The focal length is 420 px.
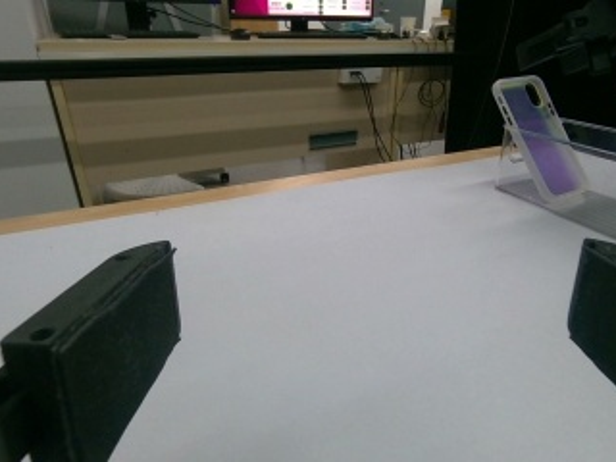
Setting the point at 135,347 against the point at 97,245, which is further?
the point at 97,245

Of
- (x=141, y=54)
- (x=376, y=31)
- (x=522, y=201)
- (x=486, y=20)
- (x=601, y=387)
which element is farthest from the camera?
(x=376, y=31)

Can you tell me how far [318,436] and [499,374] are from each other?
103mm

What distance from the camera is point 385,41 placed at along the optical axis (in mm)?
1545

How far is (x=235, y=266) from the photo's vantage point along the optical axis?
12.84 inches

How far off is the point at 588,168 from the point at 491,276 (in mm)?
208

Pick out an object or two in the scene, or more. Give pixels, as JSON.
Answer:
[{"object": "clear stand", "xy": [543, 193]}]

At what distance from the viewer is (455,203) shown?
0.43 m

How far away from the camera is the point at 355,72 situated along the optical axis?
1540 millimetres

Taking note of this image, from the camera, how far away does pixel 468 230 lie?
37.7 cm

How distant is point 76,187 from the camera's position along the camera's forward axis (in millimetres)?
1339

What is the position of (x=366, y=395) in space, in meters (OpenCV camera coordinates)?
(0.030, 0.083, 0.209)

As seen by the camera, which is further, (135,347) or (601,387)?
(601,387)

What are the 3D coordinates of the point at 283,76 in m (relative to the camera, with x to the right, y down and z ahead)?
(-0.082, -0.542, 1.463)

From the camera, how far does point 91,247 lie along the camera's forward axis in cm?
35.8

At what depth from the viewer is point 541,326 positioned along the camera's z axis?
0.828 feet

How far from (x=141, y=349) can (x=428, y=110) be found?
1.84m

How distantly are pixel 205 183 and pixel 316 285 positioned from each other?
6.366 feet
